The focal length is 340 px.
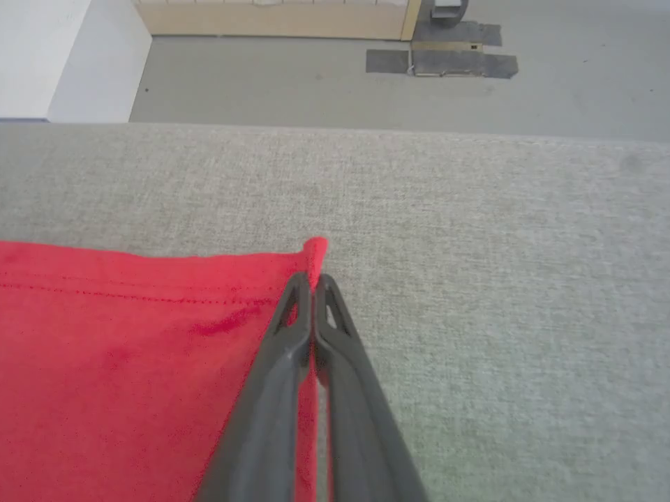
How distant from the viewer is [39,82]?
0.421 m

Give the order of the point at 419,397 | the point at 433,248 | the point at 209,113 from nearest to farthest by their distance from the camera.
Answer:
the point at 419,397 < the point at 433,248 < the point at 209,113

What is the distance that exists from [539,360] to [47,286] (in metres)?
0.199

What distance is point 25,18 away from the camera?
1.496 ft

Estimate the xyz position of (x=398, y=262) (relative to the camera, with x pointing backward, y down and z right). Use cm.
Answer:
(-14.4, 0.5, 2.6)

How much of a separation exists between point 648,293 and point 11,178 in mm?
289

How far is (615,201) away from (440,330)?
9.9cm

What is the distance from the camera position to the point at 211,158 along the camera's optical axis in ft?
0.521

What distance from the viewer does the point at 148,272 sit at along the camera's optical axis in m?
0.134

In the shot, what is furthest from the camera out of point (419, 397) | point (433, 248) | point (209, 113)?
point (209, 113)

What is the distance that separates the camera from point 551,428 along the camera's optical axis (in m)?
0.125

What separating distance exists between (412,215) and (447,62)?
23.65 inches

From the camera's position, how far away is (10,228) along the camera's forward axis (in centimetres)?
14.2

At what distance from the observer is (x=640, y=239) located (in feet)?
0.505

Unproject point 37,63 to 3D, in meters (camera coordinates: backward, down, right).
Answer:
(-0.431, -0.268, -0.421)

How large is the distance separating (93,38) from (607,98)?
2.819 feet

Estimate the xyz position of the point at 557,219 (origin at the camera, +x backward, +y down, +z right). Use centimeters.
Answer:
(-15.5, -1.4, 9.4)

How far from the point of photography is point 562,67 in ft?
2.105

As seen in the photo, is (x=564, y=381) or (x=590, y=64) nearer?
(x=564, y=381)

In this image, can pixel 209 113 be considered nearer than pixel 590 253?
No

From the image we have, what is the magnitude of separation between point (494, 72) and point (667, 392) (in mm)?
642

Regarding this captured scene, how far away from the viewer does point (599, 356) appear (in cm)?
13.5
